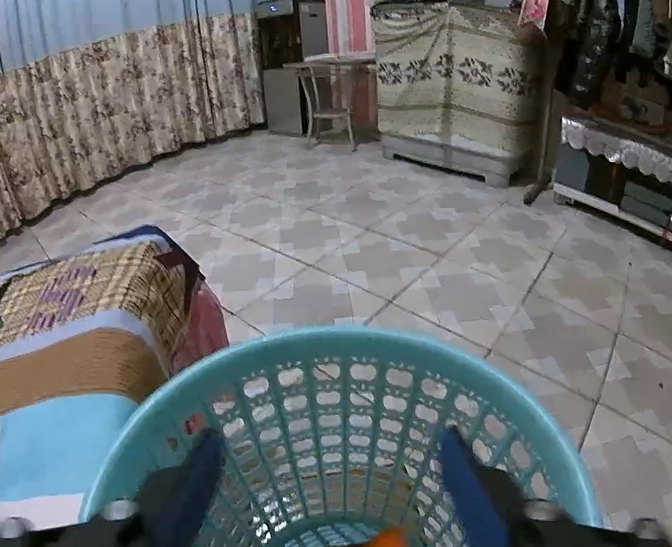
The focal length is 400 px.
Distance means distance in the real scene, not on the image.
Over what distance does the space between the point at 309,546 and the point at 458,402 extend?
23.2 cm

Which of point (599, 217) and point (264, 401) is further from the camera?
point (599, 217)

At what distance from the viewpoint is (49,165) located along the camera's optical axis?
74.96 inches

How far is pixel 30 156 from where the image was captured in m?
1.763

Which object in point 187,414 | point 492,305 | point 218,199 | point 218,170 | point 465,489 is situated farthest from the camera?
point 218,170

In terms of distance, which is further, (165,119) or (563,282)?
(165,119)

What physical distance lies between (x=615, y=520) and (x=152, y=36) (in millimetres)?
3076

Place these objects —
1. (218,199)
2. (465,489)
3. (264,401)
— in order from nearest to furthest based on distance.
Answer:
(465,489) < (264,401) < (218,199)

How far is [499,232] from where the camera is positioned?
4.609ft

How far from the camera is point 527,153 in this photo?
1.774 m

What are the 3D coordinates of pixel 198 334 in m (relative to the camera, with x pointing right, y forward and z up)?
(-0.175, 0.485, -0.075)

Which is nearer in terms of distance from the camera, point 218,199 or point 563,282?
point 563,282

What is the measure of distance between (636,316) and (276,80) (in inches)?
101.32

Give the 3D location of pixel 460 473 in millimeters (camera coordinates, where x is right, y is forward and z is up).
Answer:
(32, 89, -50)

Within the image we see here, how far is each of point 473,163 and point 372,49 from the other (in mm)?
1171

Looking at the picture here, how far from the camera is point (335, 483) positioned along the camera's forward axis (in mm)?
311

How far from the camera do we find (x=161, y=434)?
19.5 centimetres

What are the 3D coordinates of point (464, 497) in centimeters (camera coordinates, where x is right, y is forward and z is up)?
(3.2, 8.3, -5.4)

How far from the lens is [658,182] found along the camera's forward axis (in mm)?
1269

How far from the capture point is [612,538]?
0.055m

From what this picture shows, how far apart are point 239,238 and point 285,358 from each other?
49.89 inches

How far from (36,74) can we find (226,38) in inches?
52.44

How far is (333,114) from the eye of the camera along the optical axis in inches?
95.14
